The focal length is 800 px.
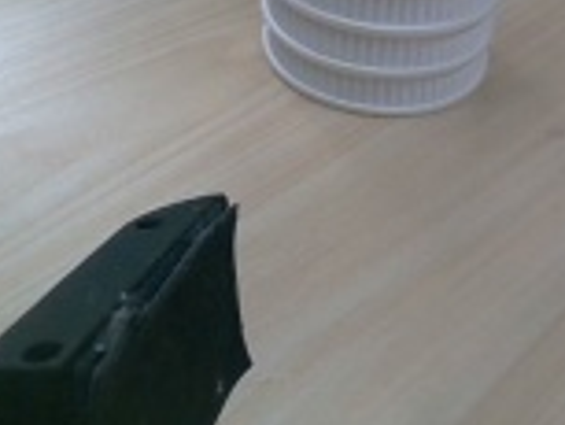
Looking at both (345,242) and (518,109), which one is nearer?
(345,242)

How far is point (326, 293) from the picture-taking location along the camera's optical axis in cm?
20.6

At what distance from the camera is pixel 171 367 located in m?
0.09

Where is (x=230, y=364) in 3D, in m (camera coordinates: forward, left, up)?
(0.100, 0.006, -0.018)

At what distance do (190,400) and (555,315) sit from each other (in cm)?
13.6

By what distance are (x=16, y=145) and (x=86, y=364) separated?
0.19 metres

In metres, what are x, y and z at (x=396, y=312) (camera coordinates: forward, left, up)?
(0.202, -0.029, -0.025)

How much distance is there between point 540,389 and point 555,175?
0.257ft

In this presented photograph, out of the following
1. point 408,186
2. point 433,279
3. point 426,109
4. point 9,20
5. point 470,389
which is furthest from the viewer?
point 9,20

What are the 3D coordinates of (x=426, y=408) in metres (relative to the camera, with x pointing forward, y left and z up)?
(0.182, -0.033, -0.045)

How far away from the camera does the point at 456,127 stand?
0.826 feet

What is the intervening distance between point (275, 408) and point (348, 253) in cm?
4.9

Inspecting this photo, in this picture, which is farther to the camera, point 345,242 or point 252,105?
point 252,105

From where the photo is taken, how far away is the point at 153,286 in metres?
0.08

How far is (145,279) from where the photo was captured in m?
0.08

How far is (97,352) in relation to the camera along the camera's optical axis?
0.07 metres

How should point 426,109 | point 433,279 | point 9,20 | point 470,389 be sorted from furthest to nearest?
point 9,20 > point 426,109 > point 433,279 > point 470,389

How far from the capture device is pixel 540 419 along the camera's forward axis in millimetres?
179

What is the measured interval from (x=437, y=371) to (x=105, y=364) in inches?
5.10

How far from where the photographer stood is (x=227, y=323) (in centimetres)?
9.8

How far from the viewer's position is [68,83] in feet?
0.87

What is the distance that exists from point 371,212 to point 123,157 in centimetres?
7.2
